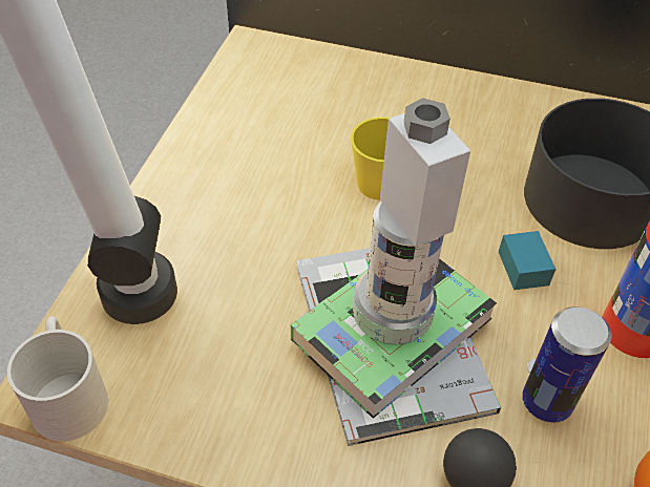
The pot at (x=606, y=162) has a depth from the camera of 104.3 cm.
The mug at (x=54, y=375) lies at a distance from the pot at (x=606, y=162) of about 73.7 cm.
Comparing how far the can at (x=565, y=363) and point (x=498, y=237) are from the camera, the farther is point (x=498, y=237).
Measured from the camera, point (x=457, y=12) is 111.0 cm away.
